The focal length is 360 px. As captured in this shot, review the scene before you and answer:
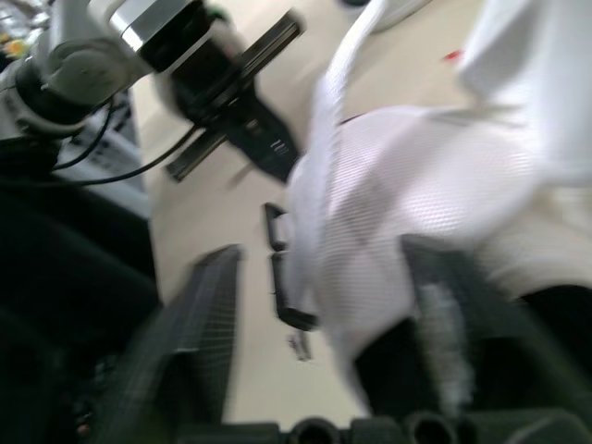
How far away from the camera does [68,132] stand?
32.2 cm

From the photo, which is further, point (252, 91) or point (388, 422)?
point (252, 91)

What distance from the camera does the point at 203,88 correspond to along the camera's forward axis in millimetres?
213

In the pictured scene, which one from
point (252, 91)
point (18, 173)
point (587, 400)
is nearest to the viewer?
point (587, 400)

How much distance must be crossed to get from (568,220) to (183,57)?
20.8 cm

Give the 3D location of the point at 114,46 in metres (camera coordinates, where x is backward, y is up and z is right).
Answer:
(-0.247, 0.123, -0.126)

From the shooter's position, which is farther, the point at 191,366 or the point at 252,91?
the point at 252,91

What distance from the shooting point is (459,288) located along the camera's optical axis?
0.07 metres

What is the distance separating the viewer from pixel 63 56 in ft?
0.81

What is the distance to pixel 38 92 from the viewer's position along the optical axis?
27.7 centimetres

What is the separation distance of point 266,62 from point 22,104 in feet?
0.69

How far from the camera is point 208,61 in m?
0.21

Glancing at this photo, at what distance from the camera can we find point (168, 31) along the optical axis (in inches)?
8.15

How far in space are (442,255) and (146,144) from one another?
0.44 meters

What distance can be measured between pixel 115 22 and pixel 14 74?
13.2cm

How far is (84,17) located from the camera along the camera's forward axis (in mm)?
238

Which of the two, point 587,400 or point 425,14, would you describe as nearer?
point 587,400

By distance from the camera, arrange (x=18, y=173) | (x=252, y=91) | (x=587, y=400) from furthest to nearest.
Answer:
(x=18, y=173) → (x=252, y=91) → (x=587, y=400)

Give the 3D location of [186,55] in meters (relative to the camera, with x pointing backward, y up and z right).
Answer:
(-0.211, 0.099, -0.065)

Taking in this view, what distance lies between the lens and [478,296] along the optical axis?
7.2 cm

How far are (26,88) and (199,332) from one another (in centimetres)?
31.3

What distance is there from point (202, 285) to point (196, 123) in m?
0.18

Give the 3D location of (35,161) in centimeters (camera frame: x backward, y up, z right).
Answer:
(-32.1, 5.6, -23.5)
